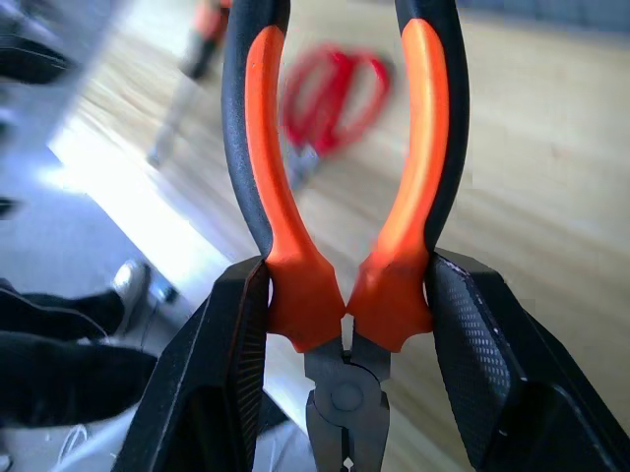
(1) does the pliers located at (307, 291) exceed 20 centimeters in distance from the camera
Answer yes or no.
Solution: no
(2) By what amount is the spot at (364, 402) deeper than the spot at (483, 307)? Answer in a sentence.
Solution: The gap is 3.1 centimeters.
(3) Say the depth of the spot at (84, 119). Answer in a sentence.
Solution: The camera is 48.3 centimeters from the spot at (84, 119).
(4) Ranking the spot at (455, 60) and the spot at (370, 430) by distance from the camera, which comes out farther? Answer in a sentence.
Solution: My answer is the spot at (370, 430).
(5) how far is it the spot at (84, 119) to the pliers located at (307, 291)
Answer in a sentence.
Solution: That's roughly 51.2 centimeters.
(6) Along the viewing direction, how far away is the spot at (256, 283)? Answer in a sentence.
Solution: The depth is 8.3 centimeters.
(7) Work out how far the spot at (483, 307) is from the spot at (420, 219). Tell me briefly.
Solution: Estimated: 2.3 centimeters.
